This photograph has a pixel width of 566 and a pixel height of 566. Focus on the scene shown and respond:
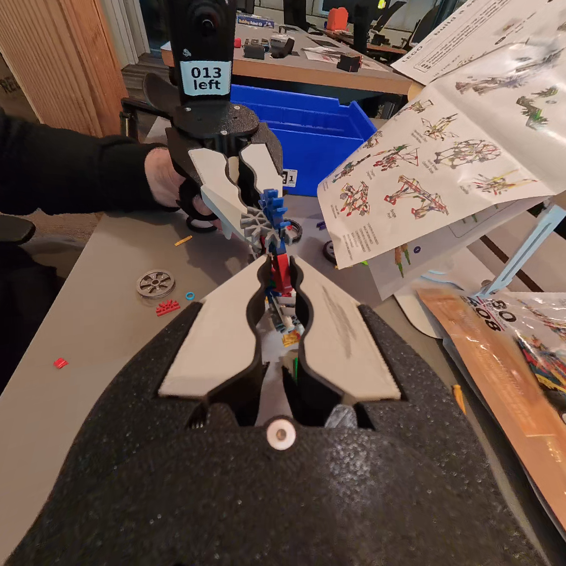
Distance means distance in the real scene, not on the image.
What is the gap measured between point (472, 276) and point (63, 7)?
0.89 metres

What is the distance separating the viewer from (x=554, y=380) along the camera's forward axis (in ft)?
0.77

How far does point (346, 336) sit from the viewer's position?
0.267ft

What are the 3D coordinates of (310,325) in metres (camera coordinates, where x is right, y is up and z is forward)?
(0.010, -0.016, 0.090)

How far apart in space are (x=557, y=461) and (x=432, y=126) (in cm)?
28.8

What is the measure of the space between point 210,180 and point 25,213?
319 mm

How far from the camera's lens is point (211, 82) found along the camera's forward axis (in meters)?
0.20

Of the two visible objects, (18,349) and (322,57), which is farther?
(322,57)

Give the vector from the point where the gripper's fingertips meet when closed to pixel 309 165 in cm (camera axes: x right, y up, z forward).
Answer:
(4.1, 17.1, 22.4)

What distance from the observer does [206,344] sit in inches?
3.04

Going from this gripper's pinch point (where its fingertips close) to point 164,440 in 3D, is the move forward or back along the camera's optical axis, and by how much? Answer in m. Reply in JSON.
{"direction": "back", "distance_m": 0.099}

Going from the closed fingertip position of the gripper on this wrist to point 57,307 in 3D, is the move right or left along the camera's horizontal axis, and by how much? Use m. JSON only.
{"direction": "left", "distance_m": 0.224}

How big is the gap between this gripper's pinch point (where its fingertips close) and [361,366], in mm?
94

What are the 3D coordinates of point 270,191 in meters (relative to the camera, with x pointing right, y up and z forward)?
(-0.007, 0.053, 0.137)

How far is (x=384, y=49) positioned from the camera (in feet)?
10.23

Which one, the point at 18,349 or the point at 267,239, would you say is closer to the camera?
the point at 267,239

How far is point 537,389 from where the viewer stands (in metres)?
0.22

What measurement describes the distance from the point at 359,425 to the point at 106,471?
0.189ft

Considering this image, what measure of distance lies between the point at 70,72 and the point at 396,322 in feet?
2.78

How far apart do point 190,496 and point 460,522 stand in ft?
0.15

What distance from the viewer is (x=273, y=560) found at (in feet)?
0.12

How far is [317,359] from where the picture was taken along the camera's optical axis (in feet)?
0.24

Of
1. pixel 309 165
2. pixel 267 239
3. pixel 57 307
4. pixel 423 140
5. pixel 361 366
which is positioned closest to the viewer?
pixel 361 366

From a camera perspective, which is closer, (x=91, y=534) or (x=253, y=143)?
(x=91, y=534)

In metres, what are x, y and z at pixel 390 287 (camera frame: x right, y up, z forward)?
(0.112, -0.004, 0.248)

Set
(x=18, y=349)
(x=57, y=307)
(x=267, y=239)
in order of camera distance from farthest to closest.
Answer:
(x=18, y=349)
(x=57, y=307)
(x=267, y=239)

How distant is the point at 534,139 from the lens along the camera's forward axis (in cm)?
16.9
